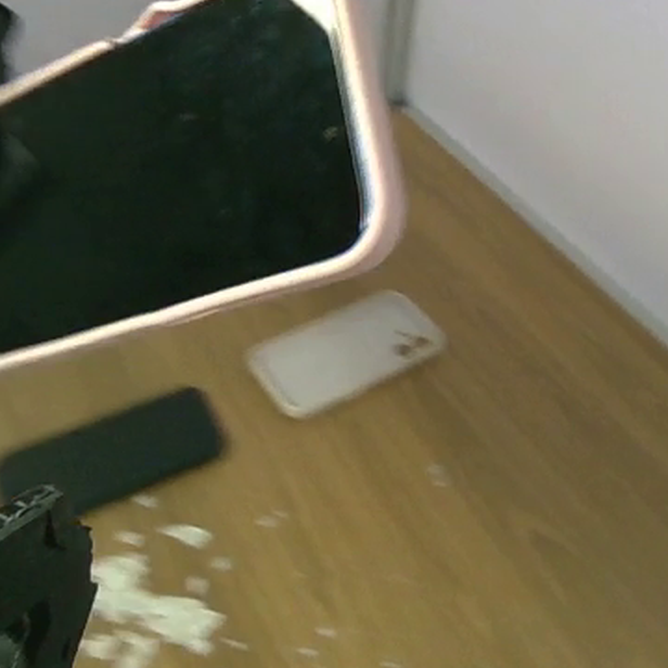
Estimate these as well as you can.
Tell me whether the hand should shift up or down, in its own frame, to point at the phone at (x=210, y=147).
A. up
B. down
A
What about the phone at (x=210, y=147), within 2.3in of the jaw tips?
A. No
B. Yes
A
